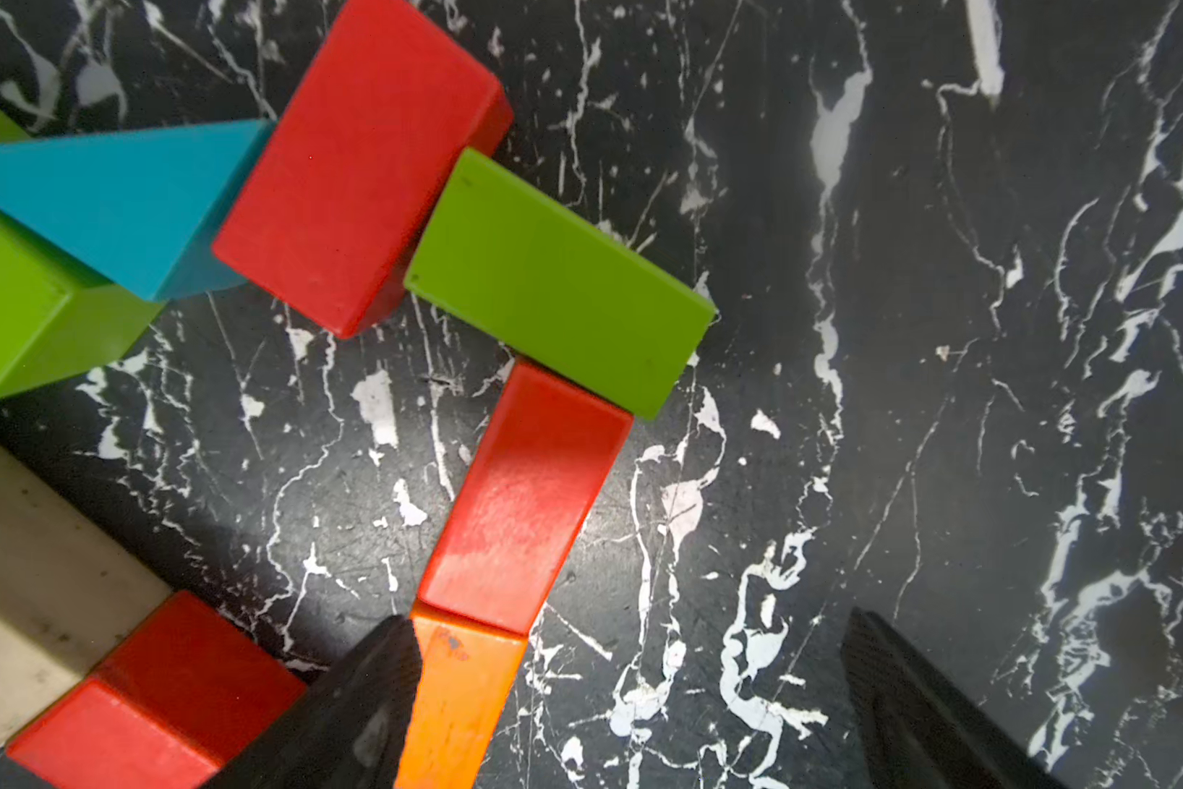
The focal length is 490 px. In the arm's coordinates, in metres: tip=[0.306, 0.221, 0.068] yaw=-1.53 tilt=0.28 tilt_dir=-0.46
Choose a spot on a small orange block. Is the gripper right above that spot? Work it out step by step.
Small orange block: pixel (445, 734)
Spot straight below the gripper: (630, 496)
Gap right in the picture ≈ -0.037 m
Gap up in the picture ≈ 0.003 m
Picture right, in the arm's axes = (cos(yaw), sin(yaw)) = (cos(-1.53), sin(-1.53)) = (0.041, -0.999)
Picture up, in the arm's axes = (-sin(yaw), cos(yaw)) = (0.999, 0.041)
Move = gap right * picture right + gap up * picture up = -0.037 * (0.041, -0.999) + 0.003 * (0.999, 0.041) = (0.001, 0.037) m
New position = tip + move = (0.306, 0.221) + (0.001, 0.037) = (0.307, 0.258) m
Length of the move = sqrt(0.001^2 + 0.037^2) = 0.037 m
Lined up (within 0.02 m)? 0.037 >= 0.02, so no
